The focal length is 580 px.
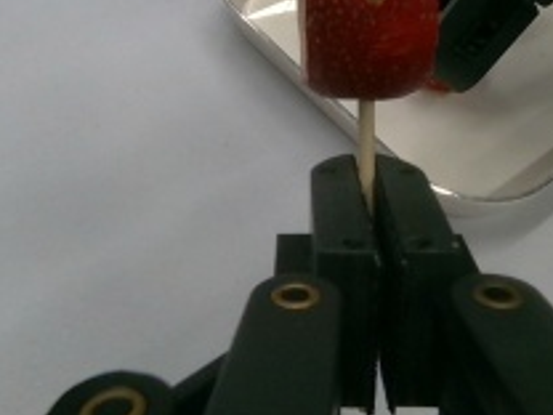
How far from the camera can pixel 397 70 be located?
8.6cm

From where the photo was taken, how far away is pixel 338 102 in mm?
194

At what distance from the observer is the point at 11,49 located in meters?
0.220

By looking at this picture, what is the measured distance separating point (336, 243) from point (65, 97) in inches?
6.20

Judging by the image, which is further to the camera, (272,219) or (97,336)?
(272,219)

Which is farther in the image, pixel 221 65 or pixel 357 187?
pixel 221 65

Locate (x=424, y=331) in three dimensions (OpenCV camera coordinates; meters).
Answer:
(0.020, 0.016, 0.076)

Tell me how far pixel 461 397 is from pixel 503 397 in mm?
16

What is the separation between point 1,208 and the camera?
7.10 inches

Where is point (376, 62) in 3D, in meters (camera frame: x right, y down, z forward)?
(0.015, -0.022, 0.085)

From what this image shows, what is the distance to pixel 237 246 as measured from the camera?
6.90 inches

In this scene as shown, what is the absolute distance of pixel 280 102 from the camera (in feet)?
0.687

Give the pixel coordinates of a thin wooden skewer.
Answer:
[365,139]

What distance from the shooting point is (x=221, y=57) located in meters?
0.222

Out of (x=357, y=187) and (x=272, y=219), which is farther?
(x=272, y=219)

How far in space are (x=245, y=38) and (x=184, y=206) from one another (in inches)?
3.26

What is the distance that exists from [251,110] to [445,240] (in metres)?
0.137

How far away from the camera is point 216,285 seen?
0.168 metres
